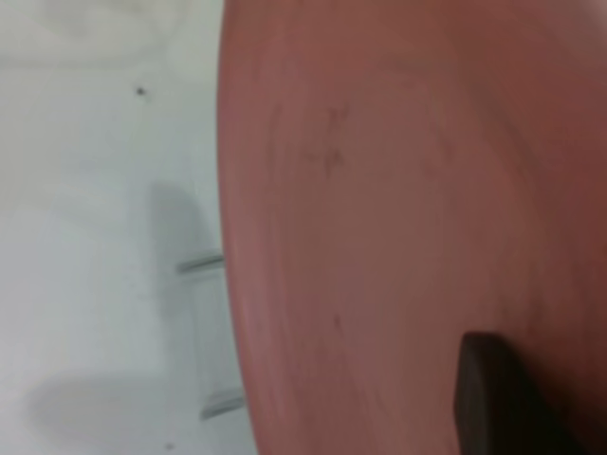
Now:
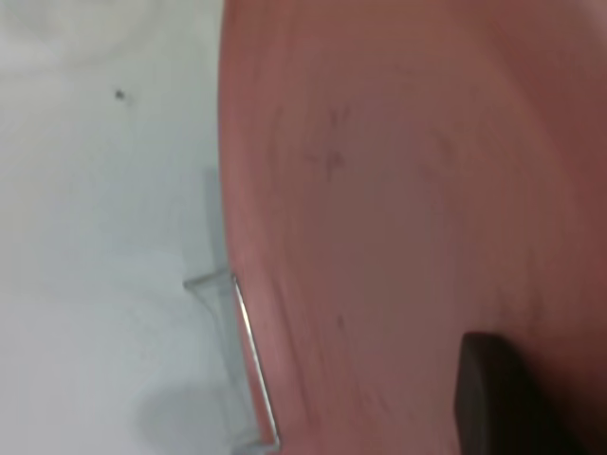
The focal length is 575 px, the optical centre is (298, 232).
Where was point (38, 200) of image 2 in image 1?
[55, 178]
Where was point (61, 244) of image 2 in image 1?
[71, 219]
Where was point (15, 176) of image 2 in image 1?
[37, 155]
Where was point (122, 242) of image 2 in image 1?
[125, 224]
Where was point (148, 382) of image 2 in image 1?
[135, 347]
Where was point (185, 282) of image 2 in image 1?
[175, 265]
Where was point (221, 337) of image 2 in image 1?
[200, 316]
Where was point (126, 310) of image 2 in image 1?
[122, 283]
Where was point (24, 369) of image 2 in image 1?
[29, 323]
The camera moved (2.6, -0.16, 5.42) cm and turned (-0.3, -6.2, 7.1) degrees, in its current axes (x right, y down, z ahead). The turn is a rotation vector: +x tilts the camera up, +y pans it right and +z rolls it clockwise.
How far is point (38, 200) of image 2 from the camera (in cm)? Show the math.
Match in image 1: (55, 178)
Lens distortion: small
Corrected for the turn = (55, 178) rotated by (0.3, 6.2, -7.1) degrees = (120, 203)
Parallax in x = 120 - 38 = 82 px
Pixels from centre = 120 - 298 = -178 px
Depth = (focal length · move right - pixels from centre · move ahead) / parallax = (575 · 2.6 - (-178) · 5.42) / 82 = (1495 - (-964.76)) / 82 = 2459.76 / 82 = 30.0 cm
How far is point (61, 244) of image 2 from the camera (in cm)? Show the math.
Match in image 1: (71, 219)
Lens distortion: small
Corrected for the turn = (71, 219) rotated by (0.3, 6.2, -7.1) degrees = (140, 240)
Parallax in x = 140 - 61 = 79 px
Pixels from centre = 140 - 298 = -158 px
Depth = (focal length · move right - pixels from centre · move ahead) / parallax = (575 · 2.6 - (-158) · 5.42) / 79 = (1495 - (-856.36)) / 79 = 2351.36 / 79 = 29.8 cm
